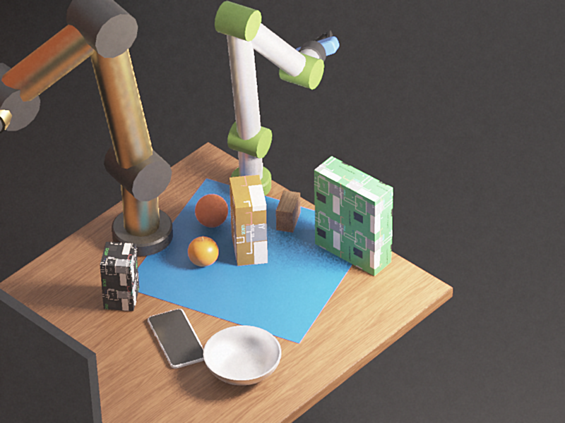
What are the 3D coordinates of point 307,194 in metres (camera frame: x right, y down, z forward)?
(0.065, -0.045, 6.416)

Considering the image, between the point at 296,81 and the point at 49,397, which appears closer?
the point at 49,397

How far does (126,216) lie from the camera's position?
5297 mm

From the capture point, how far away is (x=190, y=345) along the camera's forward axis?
5.10 meters

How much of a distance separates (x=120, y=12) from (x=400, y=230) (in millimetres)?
1602

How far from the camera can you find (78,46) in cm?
493.9

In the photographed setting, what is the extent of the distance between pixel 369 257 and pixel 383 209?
0.420 feet

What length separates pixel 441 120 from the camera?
6.63 meters

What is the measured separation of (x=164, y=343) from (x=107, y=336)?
124 mm

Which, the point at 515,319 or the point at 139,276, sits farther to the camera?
the point at 515,319

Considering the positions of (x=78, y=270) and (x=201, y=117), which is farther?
(x=201, y=117)

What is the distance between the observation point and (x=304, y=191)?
252.95 inches

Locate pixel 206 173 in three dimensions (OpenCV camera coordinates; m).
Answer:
(-0.168, -0.084, 5.525)

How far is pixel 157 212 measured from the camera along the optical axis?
5306mm

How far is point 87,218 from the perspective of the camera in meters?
6.36

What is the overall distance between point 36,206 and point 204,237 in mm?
1214

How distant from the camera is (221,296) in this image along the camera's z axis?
5.22 meters
